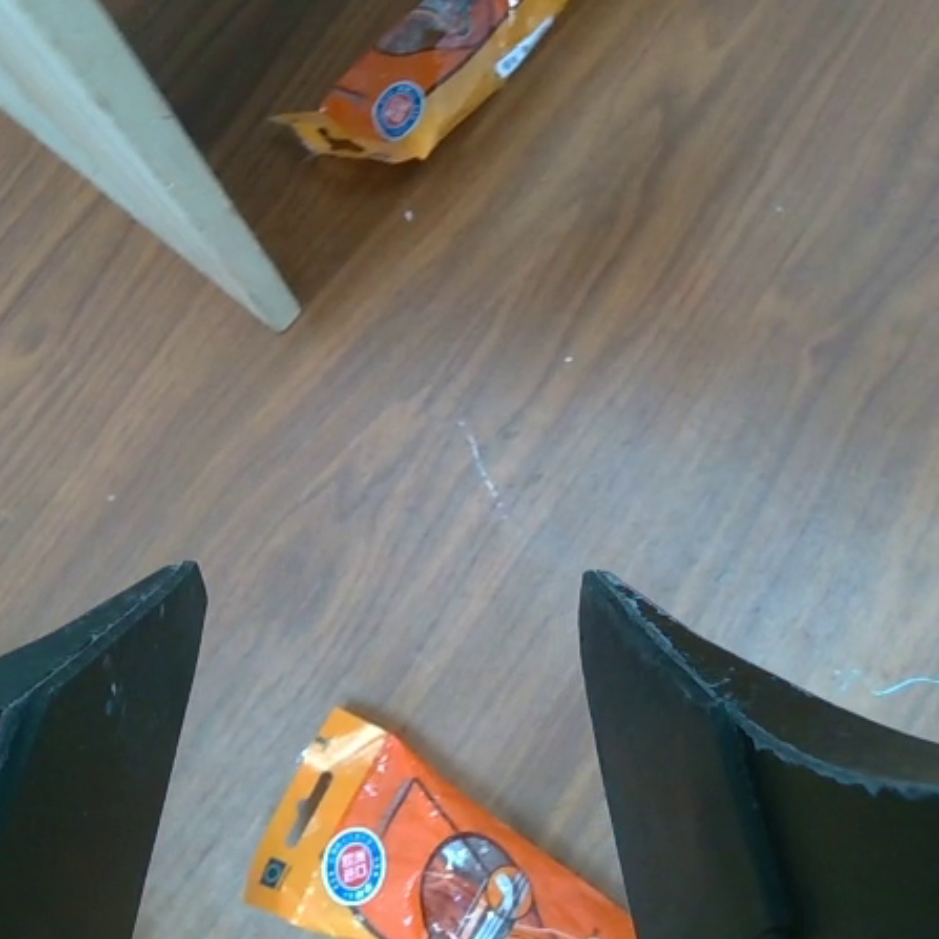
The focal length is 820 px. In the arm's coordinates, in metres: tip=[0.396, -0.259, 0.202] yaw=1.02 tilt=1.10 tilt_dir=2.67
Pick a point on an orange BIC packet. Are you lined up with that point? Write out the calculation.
Orange BIC packet: at (450, 53)
Where the gripper would land, going straight down: (475, 633)
Error right in the image ≈ -0.004 m
Error up in the image ≈ 0.240 m
Image right, in the arm's axes = (cos(yaw), sin(yaw)) = (cos(1.02), sin(1.02)) = (0.523, 0.852)
Image up, in the arm's axes = (-sin(yaw), cos(yaw)) = (-0.852, 0.523)
Move = error right × image right + error up × image up = -0.004 × (0.523, 0.852) + 0.240 × (-0.852, 0.523) = (-0.207, 0.122) m
New position = tip + move = (0.396, -0.259) + (-0.207, 0.122) = (0.189, -0.137) m
Length of the move = √((-0.207)² + 0.122²) = 0.240 m
Lined up (within 0.02 m)? 0.240 ≥ 0.02, so no
